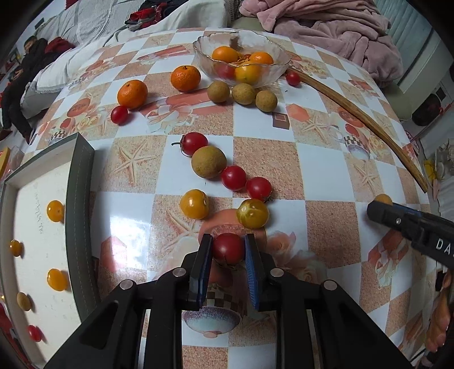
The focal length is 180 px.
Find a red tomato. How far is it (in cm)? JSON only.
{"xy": [228, 249], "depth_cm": 10.8}
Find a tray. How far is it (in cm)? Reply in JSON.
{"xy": [80, 198], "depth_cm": 11.6}
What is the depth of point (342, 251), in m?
0.132
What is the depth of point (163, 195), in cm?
14.0
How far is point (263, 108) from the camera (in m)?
0.172
